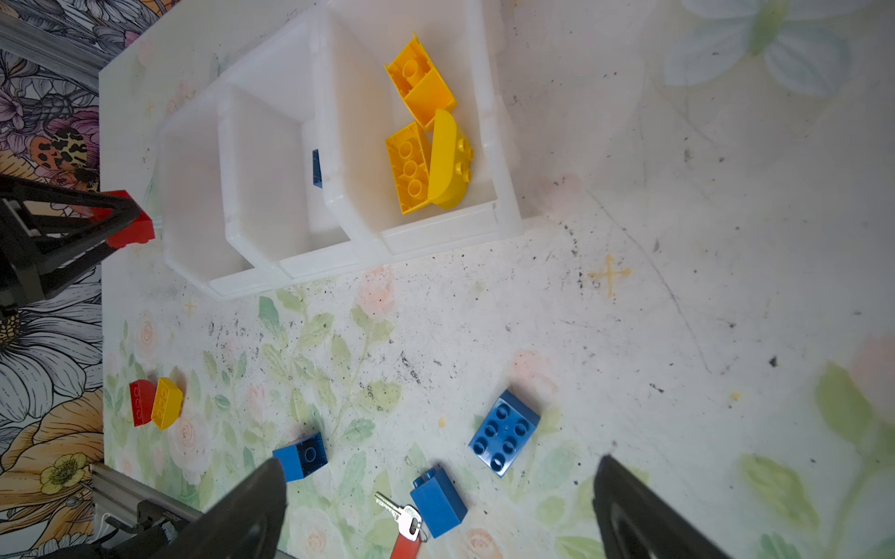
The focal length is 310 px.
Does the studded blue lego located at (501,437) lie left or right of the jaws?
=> My answer: right.
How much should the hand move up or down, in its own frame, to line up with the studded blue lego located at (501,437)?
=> The gripper should go 10.4 cm down.
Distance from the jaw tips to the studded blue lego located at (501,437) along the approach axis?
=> I'd say 9.9 cm.
